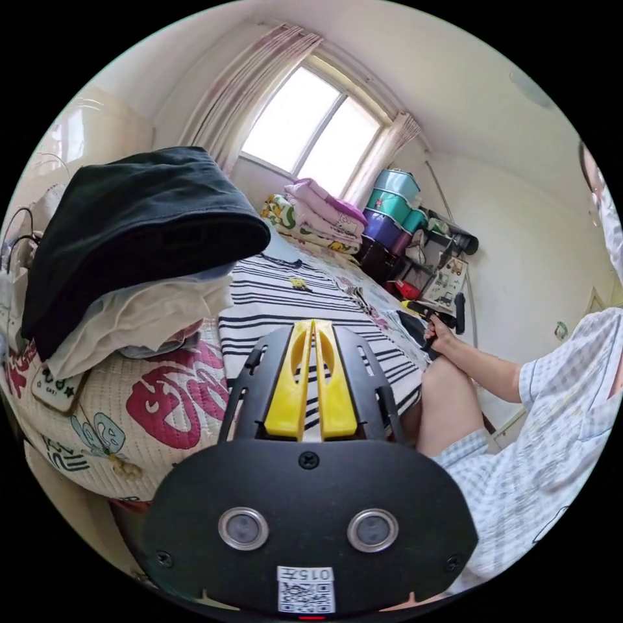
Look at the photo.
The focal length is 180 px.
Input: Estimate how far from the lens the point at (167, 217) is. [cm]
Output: ~10.3 cm
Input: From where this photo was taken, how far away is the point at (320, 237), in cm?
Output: ~170.7 cm
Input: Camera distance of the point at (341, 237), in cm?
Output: ~178.9 cm
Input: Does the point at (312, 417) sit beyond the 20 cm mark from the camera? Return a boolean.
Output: true
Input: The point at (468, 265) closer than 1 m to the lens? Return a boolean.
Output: false
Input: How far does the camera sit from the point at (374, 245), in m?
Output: ~2.218 m
